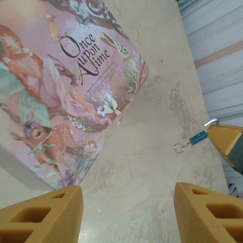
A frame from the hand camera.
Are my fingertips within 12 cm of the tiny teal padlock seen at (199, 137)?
no
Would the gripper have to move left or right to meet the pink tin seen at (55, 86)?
left
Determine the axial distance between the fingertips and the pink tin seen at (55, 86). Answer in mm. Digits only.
136
